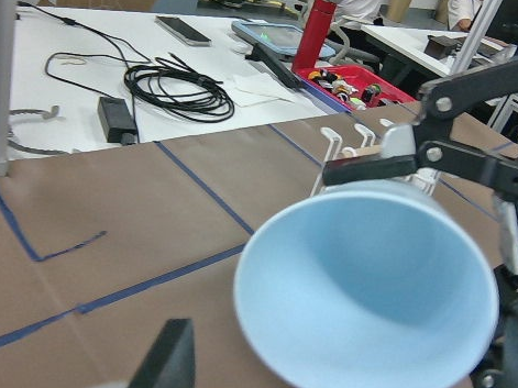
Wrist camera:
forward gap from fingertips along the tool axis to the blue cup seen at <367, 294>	5.8 cm.
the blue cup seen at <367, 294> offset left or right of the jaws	Right: 1.0 cm.
